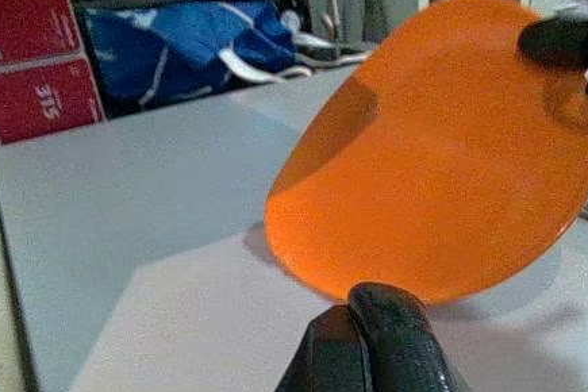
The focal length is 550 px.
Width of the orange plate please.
18.7 centimeters
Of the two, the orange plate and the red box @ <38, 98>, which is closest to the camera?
the orange plate
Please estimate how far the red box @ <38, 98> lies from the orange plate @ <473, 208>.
63.4 centimeters
